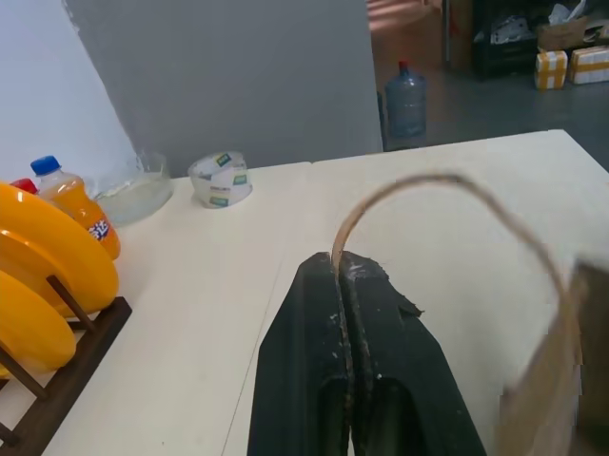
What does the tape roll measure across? roughly 3.5 inches
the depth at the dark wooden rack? roughly 13.5 inches
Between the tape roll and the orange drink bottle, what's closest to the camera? the orange drink bottle
